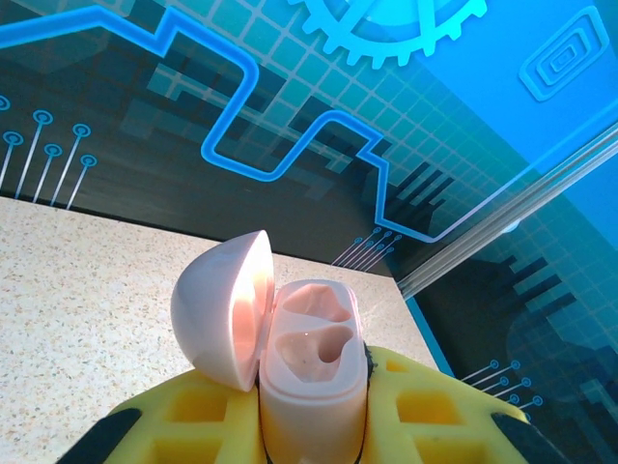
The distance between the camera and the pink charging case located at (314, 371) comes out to 7.1 cm.
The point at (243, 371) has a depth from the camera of 6.5 cm.
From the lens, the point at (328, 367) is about 7.1 cm away.
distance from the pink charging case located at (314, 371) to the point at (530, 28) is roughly 59.9 cm
